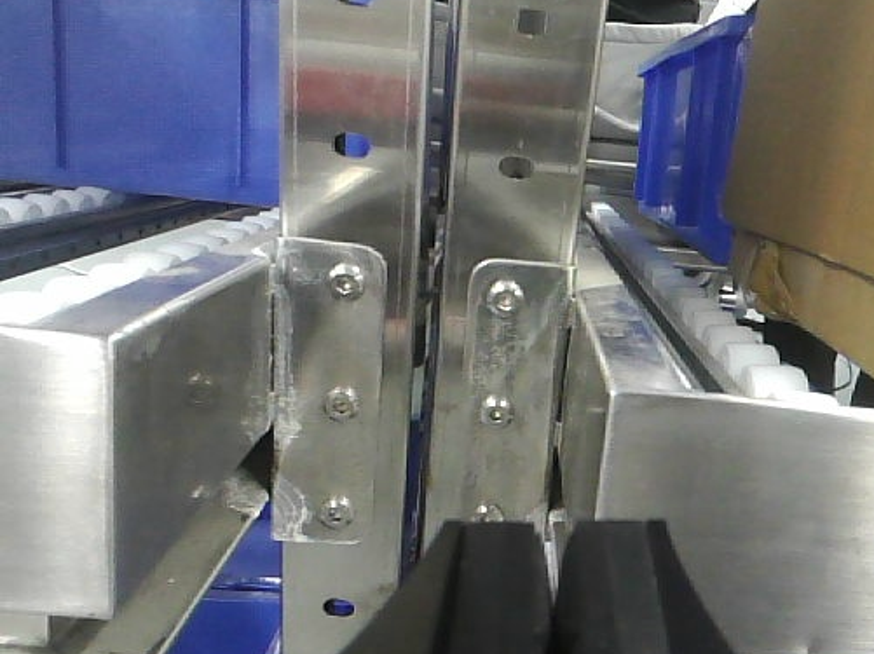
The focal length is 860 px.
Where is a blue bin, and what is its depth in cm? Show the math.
Location: (695, 81)
Edges: (679, 236), (697, 31)
Size in pixels = √((697 - 679)² + (236 - 31)²) = 206 px
Real size ≈ 17.3 cm
Distance from the camera = focal length · real size / size in pixels = 860 · 17.3 / 206 = 72.2 cm
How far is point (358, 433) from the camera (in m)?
0.338
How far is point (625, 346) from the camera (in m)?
0.257
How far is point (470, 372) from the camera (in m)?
0.342
